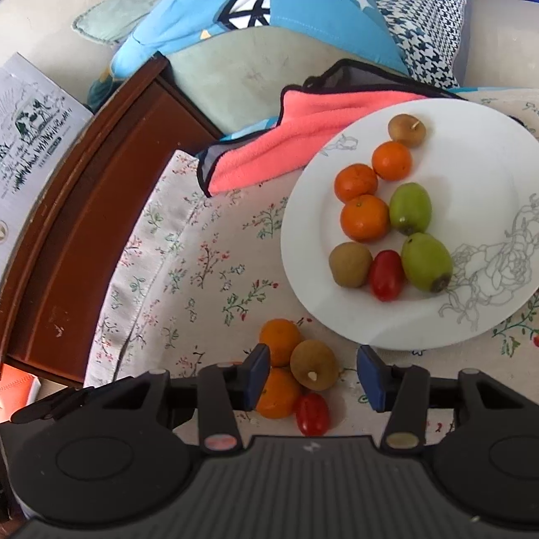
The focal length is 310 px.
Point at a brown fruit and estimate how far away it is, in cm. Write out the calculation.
Position in the image: (314, 370)
Edges: (296, 347), (334, 385)
Span in the image = sqrt((334 - 296)^2 + (385 - 347)^2) = 54 px
True span ≈ 3.1 cm
Distance from the camera = focal length * true span / span in the image = 310 * 3.1 / 54 = 17.8 cm
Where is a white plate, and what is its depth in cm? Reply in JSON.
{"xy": [501, 174], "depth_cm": 16.9}
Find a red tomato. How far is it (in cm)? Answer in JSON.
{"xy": [312, 413], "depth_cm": 16.4}
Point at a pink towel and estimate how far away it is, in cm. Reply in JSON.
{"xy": [298, 137], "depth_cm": 27.7}
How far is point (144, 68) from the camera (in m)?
0.308
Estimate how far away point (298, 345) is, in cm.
18.0
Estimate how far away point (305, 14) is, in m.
0.221
